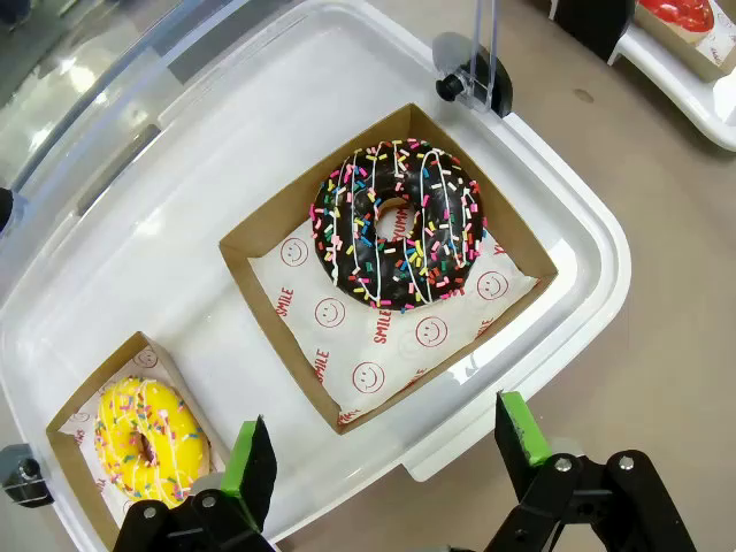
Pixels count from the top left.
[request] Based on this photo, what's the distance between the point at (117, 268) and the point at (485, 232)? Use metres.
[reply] 0.262 m.
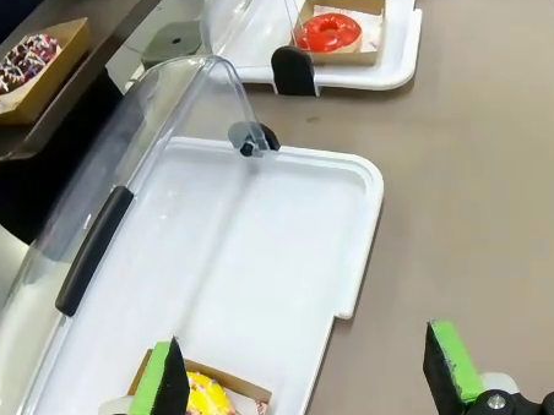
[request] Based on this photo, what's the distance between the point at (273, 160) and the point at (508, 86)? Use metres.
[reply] 0.328 m.
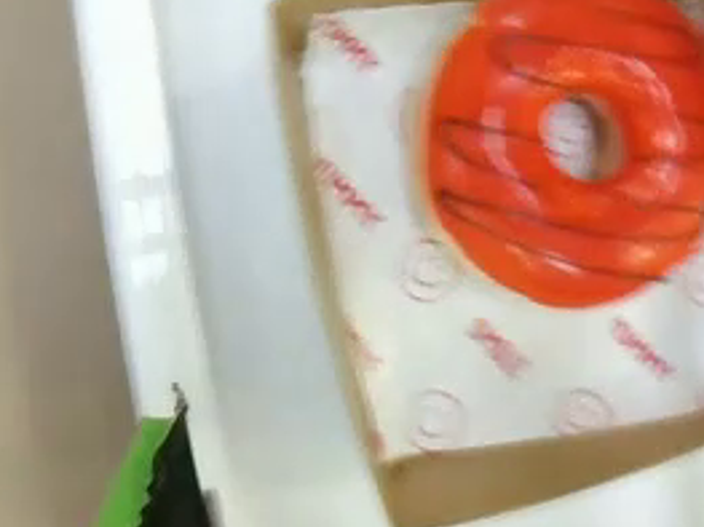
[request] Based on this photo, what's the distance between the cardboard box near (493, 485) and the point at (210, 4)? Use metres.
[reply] 0.153 m.
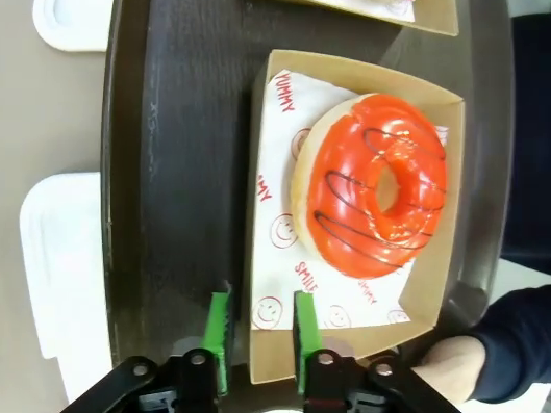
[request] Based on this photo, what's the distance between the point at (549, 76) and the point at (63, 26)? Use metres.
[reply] 0.529 m.
